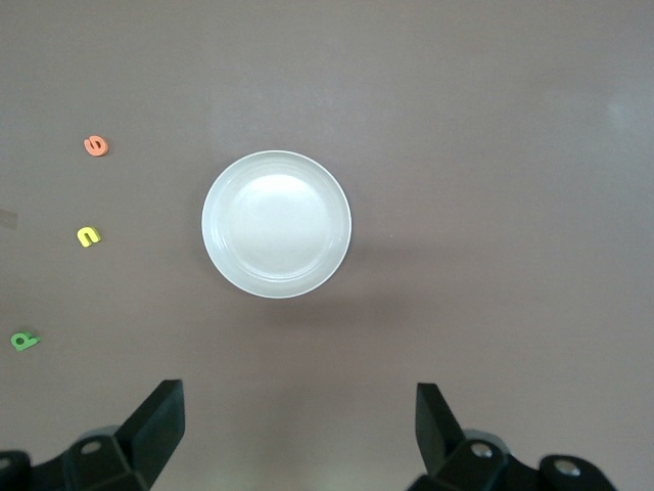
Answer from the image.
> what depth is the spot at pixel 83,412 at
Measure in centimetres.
Roughly 58.7 centimetres
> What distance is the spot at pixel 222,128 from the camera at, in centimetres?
Roughly 52.4 centimetres
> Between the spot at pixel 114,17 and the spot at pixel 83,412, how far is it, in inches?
Roughly 21.8 inches
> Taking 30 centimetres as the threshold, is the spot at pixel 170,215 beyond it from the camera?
Yes
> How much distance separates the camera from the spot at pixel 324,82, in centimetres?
Roughly 51.9 centimetres
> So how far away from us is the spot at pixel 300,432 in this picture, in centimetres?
Roughly 60.7 centimetres
